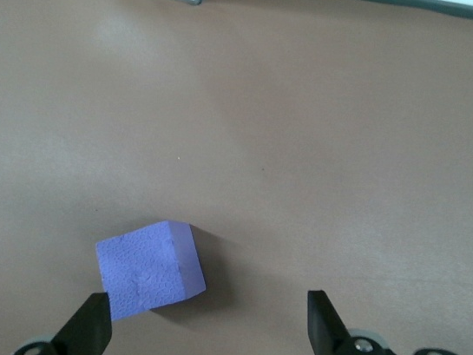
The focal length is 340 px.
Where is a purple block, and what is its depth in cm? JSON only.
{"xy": [149, 267], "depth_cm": 23.8}
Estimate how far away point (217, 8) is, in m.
0.34
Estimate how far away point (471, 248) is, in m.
0.27
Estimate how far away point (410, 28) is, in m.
0.31
